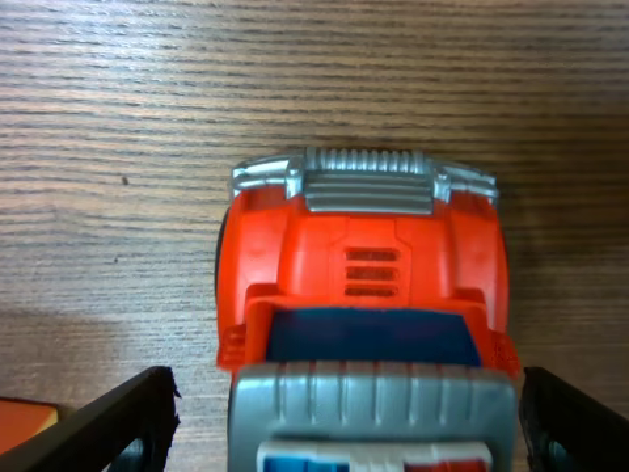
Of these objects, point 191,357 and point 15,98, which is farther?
point 191,357

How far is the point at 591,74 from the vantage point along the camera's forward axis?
0.10 metres

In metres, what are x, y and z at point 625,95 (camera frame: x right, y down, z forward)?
(0.078, -0.035, 0.100)

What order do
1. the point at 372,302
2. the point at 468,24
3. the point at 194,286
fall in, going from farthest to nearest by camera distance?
the point at 194,286, the point at 468,24, the point at 372,302

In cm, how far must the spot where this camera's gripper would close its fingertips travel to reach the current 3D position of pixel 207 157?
6.7

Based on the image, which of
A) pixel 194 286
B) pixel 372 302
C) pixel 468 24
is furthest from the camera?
pixel 194 286

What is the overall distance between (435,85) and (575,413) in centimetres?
7.7

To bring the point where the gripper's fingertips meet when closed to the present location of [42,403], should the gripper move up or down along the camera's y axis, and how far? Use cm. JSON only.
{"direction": "down", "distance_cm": 2.1}

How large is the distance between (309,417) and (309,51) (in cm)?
8.2

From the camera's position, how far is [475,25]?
97mm

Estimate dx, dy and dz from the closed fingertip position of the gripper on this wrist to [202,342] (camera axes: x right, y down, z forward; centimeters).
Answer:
(-4.1, -0.1, 3.8)

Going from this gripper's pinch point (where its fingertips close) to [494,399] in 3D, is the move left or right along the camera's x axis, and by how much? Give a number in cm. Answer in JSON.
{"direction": "right", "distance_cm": 1.7}

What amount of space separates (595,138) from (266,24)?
0.09 metres

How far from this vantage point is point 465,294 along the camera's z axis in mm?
73

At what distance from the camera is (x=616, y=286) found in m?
0.12

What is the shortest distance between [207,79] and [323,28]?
0.100ft

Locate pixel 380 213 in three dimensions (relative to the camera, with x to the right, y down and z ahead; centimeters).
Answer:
(1.2, -0.4, 7.5)

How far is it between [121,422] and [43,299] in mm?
72

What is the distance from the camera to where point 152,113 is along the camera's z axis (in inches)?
4.31

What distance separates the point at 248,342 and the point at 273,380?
1.1cm

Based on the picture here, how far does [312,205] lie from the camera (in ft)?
0.25

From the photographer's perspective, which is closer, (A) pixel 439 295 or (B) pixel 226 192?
(A) pixel 439 295

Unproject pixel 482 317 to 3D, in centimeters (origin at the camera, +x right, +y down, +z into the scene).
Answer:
(2.8, 1.4, 7.0)

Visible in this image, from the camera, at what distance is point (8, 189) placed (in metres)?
0.12

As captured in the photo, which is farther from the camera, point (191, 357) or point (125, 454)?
point (191, 357)

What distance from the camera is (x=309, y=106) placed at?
0.349 feet

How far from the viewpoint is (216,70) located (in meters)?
0.10
